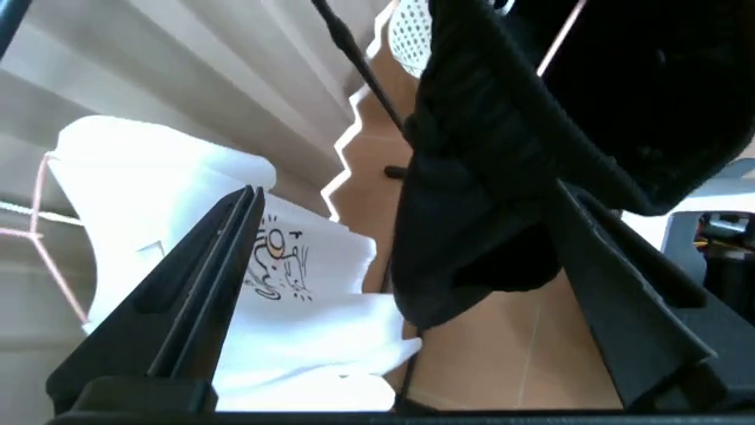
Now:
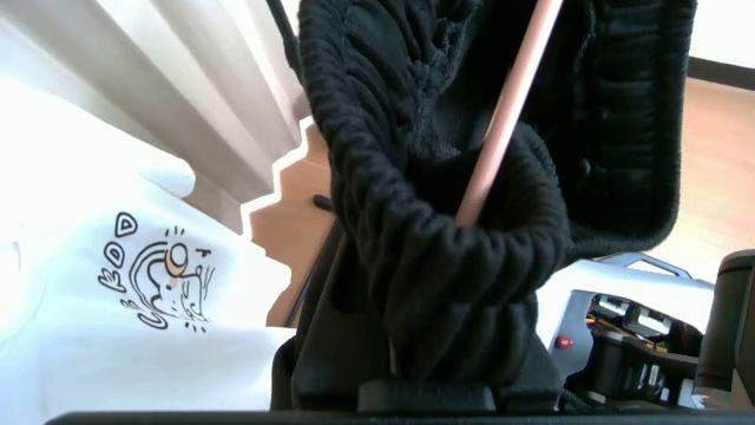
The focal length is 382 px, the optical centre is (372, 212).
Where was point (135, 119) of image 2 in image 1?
[214, 130]
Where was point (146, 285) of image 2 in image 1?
[256, 267]
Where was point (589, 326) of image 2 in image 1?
[700, 250]
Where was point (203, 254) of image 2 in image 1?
[296, 236]
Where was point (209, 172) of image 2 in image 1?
[285, 164]
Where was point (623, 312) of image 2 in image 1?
[742, 228]
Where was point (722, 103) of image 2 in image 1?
out of view
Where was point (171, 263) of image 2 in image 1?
[272, 247]
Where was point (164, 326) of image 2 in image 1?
[278, 297]
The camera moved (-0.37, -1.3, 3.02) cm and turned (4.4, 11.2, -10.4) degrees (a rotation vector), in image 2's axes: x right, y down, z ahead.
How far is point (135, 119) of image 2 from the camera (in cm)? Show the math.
Same point in image 1: (214, 130)
Lens distortion: small
Without the rotation = (214, 130) rotated by (-4.4, -11.2, 10.4) degrees = (139, 117)
Parallax in x = 139 − 135 = 4 px, too small to triangulate
Estimated depth ≈ 82.5 cm
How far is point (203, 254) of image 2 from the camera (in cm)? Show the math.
Same point in image 1: (296, 236)
Lens distortion: small
Without the rotation = (296, 236) rotated by (-4.4, -11.2, 10.4) degrees = (208, 246)
Parallax in y = 246 − 254 = -8 px, too small to triangulate
Estimated depth ≈ 62.9 cm
